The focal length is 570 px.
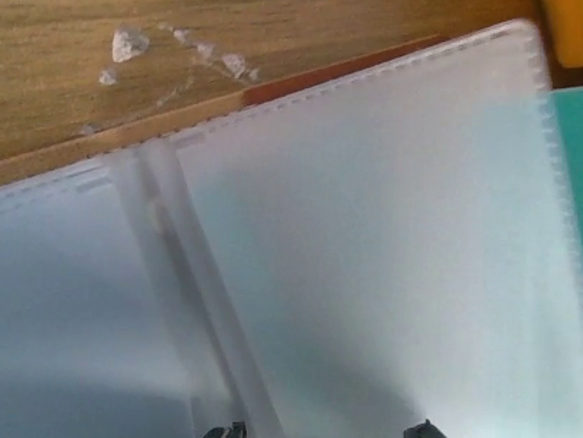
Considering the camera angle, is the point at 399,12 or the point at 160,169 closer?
the point at 160,169

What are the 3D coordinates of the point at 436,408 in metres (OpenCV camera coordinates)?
(0.026, 0.034, 0.099)

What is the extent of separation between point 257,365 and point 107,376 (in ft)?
0.081

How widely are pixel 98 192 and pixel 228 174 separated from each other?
20 mm

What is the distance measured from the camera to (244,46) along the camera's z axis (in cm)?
10.7

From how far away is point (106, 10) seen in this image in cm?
9.4

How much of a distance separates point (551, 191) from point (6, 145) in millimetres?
82

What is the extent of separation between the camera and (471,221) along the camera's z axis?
0.091 metres

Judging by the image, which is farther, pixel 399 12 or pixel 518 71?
pixel 399 12

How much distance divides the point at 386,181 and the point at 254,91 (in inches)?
1.30

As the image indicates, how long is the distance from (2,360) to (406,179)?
66mm

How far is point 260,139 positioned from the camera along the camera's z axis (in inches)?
3.62

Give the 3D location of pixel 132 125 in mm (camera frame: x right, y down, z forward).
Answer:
(-26, -15, 96)

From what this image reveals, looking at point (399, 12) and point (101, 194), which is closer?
point (101, 194)

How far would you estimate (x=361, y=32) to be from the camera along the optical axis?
122 mm

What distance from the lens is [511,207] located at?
0.088 meters

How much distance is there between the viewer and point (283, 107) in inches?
3.60

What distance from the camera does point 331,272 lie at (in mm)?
96

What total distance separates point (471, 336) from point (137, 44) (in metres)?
0.075

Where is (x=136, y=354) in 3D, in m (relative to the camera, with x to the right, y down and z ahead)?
(-0.025, 0.022, 0.091)

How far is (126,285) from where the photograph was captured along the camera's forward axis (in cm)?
9.0
